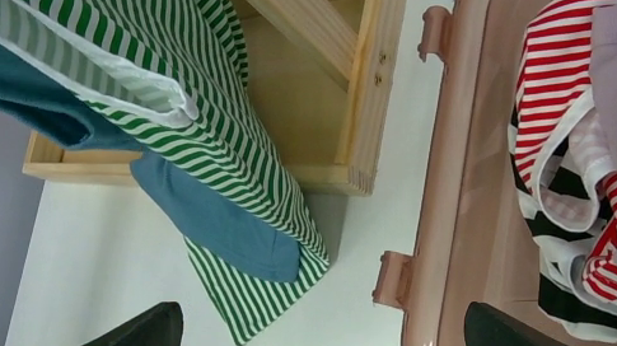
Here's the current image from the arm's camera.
### Please find the distance between the striped cloth located at (126, 18) and the gripper's fingertips. (in centimetres) Leave out the unit.
22.7

### Do we move right or left to line up with the blue garment located at (211, 220)?
left

### What's the forward offset of the blue garment located at (211, 220) from the fingertips along the tool axis? (in centimetres) Leave out the unit.
29.9

